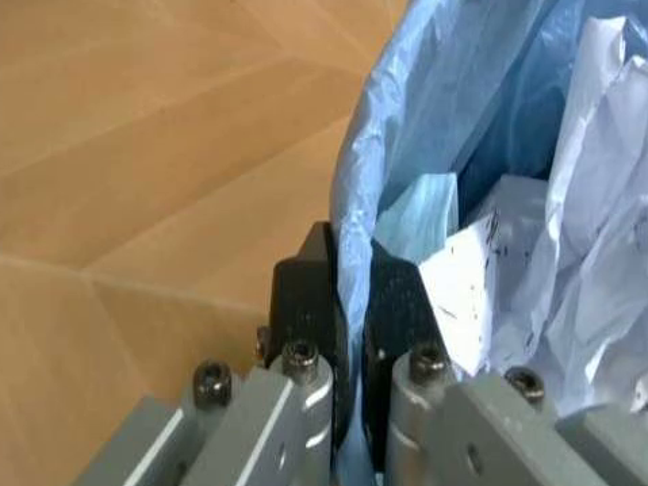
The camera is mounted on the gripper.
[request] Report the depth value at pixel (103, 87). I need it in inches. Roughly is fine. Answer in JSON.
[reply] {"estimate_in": 24}
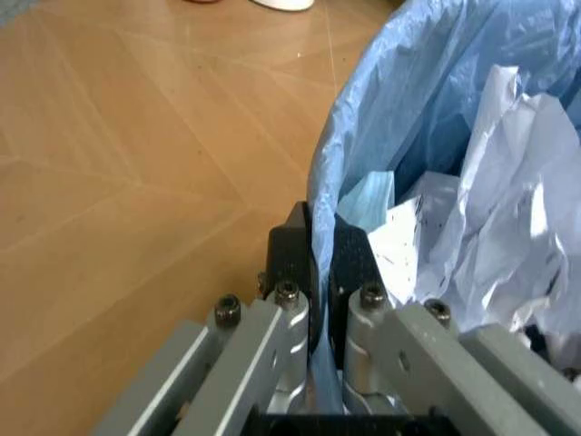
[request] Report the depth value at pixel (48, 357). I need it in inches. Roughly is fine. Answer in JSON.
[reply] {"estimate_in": 15}
